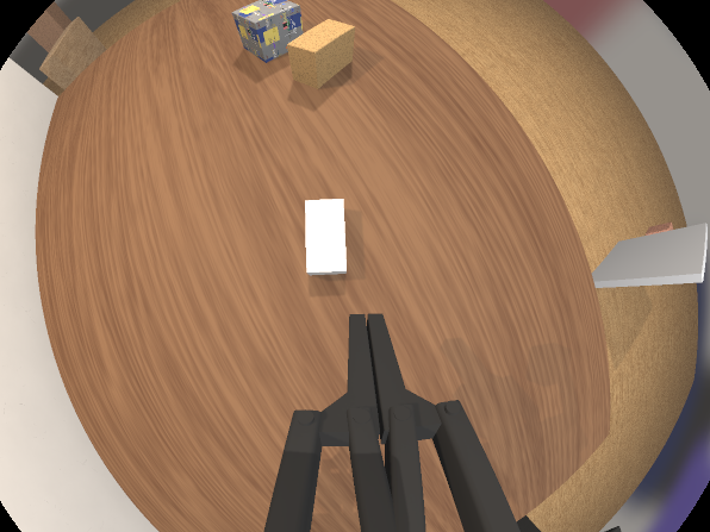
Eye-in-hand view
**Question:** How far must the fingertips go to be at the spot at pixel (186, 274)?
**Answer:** 0.200 m.

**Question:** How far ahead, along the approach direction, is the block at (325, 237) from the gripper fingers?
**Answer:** 0.106 m.

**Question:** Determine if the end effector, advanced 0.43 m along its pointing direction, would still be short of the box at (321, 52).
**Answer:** No.

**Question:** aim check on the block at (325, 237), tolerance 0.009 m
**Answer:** No.

